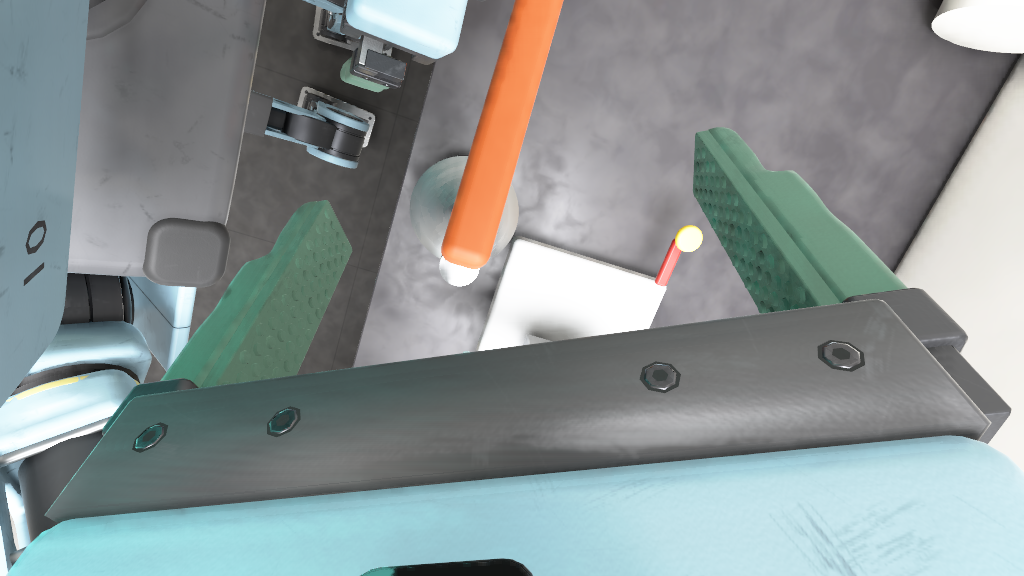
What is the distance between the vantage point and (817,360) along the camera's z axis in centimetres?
5.7

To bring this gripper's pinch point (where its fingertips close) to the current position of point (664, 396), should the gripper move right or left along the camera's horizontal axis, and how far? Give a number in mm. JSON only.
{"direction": "right", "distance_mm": 19}

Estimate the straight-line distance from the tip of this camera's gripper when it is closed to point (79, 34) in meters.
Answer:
0.154

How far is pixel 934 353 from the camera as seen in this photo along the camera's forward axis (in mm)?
69

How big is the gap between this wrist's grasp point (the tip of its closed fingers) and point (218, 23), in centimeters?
22.6

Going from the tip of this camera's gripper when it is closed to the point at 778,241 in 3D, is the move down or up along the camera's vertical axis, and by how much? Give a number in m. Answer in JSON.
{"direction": "down", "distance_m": 0.020}

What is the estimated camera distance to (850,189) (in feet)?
1.781

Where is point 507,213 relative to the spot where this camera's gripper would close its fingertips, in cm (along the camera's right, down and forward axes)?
(-0.3, -4.6, 33.6)

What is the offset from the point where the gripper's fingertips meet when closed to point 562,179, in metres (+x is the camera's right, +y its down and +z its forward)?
(0.055, -0.087, 0.365)

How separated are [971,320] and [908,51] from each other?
28.1 cm

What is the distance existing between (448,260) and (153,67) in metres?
0.183

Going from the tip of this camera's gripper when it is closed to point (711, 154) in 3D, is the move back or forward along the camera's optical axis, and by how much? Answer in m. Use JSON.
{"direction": "back", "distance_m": 0.025}

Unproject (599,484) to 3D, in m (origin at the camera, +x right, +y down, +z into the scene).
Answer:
(0.009, 0.020, 0.050)

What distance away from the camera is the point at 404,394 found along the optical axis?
66 mm

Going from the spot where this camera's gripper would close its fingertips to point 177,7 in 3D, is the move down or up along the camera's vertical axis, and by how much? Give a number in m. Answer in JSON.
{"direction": "up", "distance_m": 0.116}

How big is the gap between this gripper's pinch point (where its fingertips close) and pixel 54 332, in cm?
18.8

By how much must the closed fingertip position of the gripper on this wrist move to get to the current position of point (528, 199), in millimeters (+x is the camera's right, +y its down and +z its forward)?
(19, -66, 369)

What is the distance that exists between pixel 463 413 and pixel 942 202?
2.263ft

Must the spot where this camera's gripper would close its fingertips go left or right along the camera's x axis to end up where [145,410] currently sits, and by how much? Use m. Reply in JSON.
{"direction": "left", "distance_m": 0.055}

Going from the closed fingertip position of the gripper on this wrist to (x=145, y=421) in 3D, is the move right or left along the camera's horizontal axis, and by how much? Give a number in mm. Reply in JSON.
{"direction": "left", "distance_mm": 53}
